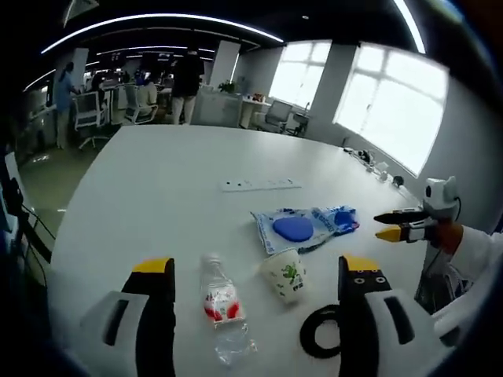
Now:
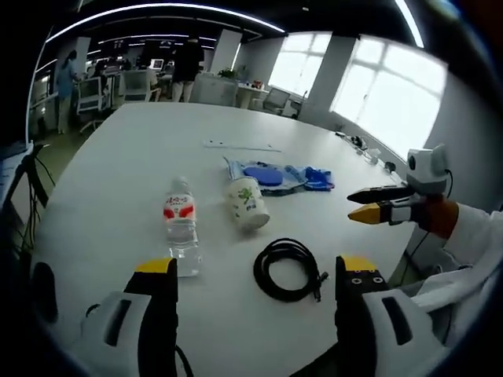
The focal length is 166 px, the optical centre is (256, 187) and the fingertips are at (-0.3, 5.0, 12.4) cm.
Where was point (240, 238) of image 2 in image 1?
[284, 310]
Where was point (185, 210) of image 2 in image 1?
[231, 308]
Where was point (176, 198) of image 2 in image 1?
[217, 293]
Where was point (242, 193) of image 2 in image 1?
[286, 272]
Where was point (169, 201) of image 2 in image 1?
[209, 298]
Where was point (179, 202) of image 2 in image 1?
[222, 299]
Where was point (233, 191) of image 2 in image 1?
[275, 268]
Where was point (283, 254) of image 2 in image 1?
[325, 317]
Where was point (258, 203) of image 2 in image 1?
[304, 280]
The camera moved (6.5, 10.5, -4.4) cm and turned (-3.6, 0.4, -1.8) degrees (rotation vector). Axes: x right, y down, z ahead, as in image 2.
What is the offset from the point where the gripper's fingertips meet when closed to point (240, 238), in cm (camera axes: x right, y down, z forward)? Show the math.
In image 1: (284, 310)
Lens distortion: too large to triangulate
Estimated depth ≈ 27.4 cm
Right of the camera ≈ -2.7 cm
Down from the camera ≈ 8.8 cm
From the fingertips = (right, down, depth) − fingertips = (-2.7, 8.8, 27.4) − (-0.3, 5.0, 12.4) = (-2.4, 3.8, 15.0) cm
Is that point where the fingertips would close? no
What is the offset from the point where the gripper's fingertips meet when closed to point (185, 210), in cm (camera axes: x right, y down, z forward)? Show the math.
In image 1: (231, 308)
Lens distortion: too large to triangulate
Estimated depth ≈ 21.7 cm
Right of the camera ≈ -10.1 cm
Down from the camera ≈ 3.2 cm
From the fingertips = (right, down, depth) − fingertips = (-10.1, 3.2, 21.7) − (-0.3, 5.0, 12.4) = (-9.8, -1.8, 9.3) cm
Is that point where the fingertips would close? no
